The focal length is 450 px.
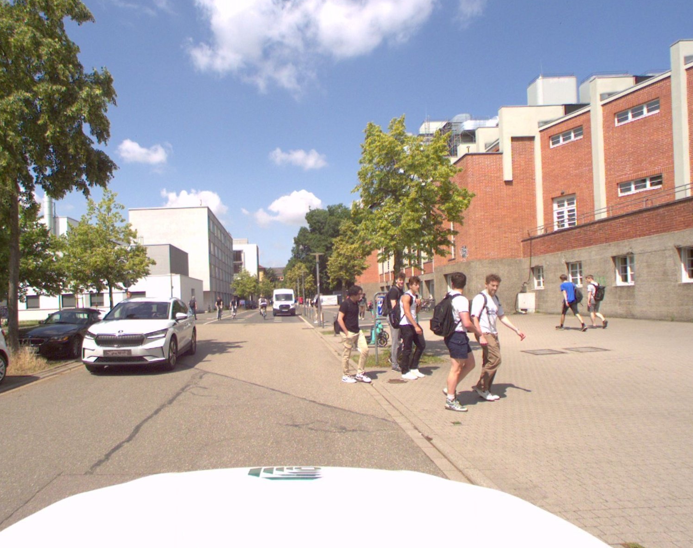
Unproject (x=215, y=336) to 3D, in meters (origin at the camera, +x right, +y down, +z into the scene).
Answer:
(-5.59, 2.57, 17.97)

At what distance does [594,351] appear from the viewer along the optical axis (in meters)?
10.7

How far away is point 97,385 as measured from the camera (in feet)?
24.6

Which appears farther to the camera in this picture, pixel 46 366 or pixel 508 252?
pixel 508 252

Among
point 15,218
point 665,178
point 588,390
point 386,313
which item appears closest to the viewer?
point 588,390

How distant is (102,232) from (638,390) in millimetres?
28610

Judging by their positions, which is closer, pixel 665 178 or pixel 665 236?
pixel 665 236

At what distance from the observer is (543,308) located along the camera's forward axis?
985 inches

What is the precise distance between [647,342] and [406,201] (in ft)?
22.4

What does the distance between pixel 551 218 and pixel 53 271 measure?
3114cm

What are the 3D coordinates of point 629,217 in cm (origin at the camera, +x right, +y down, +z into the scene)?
(1061, -208, 1941)

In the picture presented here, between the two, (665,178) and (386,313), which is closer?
(386,313)

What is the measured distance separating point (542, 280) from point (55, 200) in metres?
23.1

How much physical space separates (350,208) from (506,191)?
18021mm

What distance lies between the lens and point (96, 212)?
2818 centimetres

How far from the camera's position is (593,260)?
21.3 metres

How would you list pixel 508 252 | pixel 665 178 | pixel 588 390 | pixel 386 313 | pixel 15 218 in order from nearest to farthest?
pixel 588 390 < pixel 386 313 < pixel 15 218 < pixel 665 178 < pixel 508 252

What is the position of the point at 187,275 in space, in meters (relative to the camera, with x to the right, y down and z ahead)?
(-22.03, 0.18, 58.43)

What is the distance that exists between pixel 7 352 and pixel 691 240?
19.9m

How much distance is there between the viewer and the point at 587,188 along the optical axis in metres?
25.2

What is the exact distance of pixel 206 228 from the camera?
2611 inches

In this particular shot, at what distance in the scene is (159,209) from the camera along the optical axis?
215 ft

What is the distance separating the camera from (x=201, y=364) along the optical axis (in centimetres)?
1023
